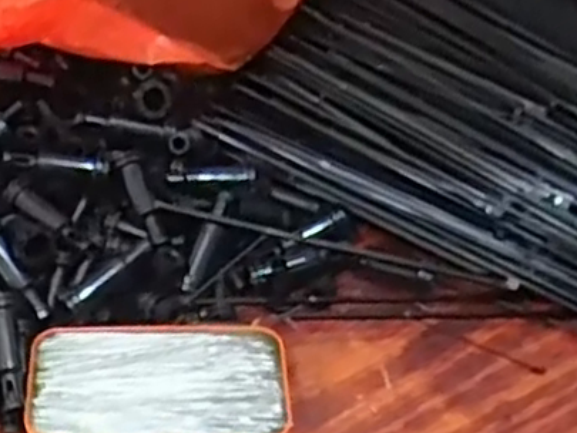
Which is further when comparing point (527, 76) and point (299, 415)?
point (527, 76)

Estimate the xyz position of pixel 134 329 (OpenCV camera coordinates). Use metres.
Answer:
(-0.091, 0.067, 0.556)

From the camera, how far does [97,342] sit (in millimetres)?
552

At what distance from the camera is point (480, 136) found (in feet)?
2.14

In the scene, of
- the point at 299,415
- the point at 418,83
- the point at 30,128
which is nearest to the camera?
the point at 299,415

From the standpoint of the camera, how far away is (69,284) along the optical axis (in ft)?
1.83

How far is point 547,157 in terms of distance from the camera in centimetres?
63.8

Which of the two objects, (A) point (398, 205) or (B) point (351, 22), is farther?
(B) point (351, 22)

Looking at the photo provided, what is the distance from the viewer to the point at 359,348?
0.58 meters

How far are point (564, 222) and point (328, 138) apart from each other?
159 mm

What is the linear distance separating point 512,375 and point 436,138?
16.8 centimetres

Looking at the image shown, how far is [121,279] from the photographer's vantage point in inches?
21.99

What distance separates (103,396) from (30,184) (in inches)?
5.73

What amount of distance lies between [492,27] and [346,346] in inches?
10.32

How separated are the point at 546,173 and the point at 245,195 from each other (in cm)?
18.9

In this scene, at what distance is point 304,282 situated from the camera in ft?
1.97

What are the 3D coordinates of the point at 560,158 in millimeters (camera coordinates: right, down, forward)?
(165, -35, 634)

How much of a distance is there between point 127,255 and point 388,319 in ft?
0.53

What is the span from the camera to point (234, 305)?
0.58 metres

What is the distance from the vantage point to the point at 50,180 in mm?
584

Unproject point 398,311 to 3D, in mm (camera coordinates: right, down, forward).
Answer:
(65, 58, 599)

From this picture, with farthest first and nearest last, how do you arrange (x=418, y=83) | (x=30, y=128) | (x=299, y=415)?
1. (x=418, y=83)
2. (x=30, y=128)
3. (x=299, y=415)

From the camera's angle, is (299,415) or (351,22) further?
(351,22)
